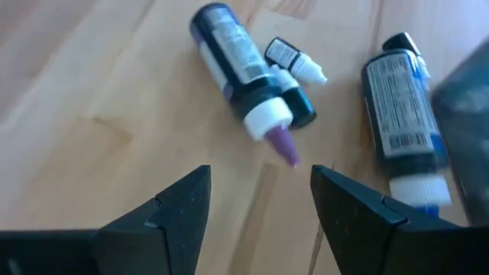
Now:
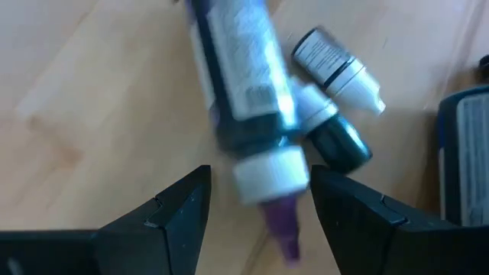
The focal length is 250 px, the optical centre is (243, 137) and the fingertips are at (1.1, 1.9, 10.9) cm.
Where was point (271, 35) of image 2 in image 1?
[252, 42]
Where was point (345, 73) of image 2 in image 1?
[298, 61]
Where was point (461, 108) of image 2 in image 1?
[368, 69]
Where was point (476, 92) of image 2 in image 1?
[376, 58]
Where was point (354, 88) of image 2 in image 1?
[305, 68]
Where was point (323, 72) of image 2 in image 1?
[285, 62]
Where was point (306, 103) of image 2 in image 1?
[278, 78]
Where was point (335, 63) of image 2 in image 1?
[292, 55]
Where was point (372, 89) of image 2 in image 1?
[317, 67]
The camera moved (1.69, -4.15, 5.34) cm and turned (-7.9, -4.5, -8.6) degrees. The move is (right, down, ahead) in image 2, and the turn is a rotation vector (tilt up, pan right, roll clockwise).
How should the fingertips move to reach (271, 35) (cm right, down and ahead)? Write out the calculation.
In image 1: (252, 42)
Lens distortion: small
With the camera's turn undone = (252, 42) rotated by (7.9, 4.5, 8.6) degrees = (291, 3)
Shift in y = 3 - 35 = -32 px
Pixels from centre = 3 - 137 = -134 px
Depth = (focal length * move down - pixels from centre * move ahead) / shift = (250 * (-4.15) - (-134) * 5.34) / (-32) = (-1037.5 - (-715.56)) / (-32) = -321.94 / (-32) = 10.1 cm
Right of the camera = (x - centre x) * depth / focal length = (271 - 243) * 10.1 / 250 = 1.1 cm
Down from the camera = (y - centre y) * depth / focal length = (35 - 137) * 10.1 / 250 = -4.1 cm
From the fingertips = (right, down, depth) - fingertips = (1.1, -4.1, 10.1) - (1.1, 1.9, 10.9) = (0.0, -6.0, -0.8) cm
Would closing now pinch that exact spot? no
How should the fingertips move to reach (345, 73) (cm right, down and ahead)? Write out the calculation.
In image 1: (298, 61)
Lens distortion: small
With the camera's turn undone = (298, 61) rotated by (7.9, 4.5, 8.6) degrees = (337, 31)
Shift in y = 31 - 73 = -42 px
Pixels from centre = 31 - 137 = -106 px
Depth = (focal length * move down - pixels from centre * move ahead) / shift = (250 * (-4.15) - (-106) * 5.34) / (-42) = (-1037.5 - (-566.04)) / (-42) = -471.46 / (-42) = 11.2 cm
Right of the camera = (x - centre x) * depth / focal length = (345 - 243) * 11.2 / 250 = 4.6 cm
Down from the camera = (y - centre y) * depth / focal length = (73 - 137) * 11.2 / 250 = -2.9 cm
From the fingertips = (right, down, depth) - fingertips = (4.6, -2.9, 11.2) - (1.1, 1.9, 10.9) = (3.5, -4.8, 0.3) cm
Would closing now pinch that exact spot? no
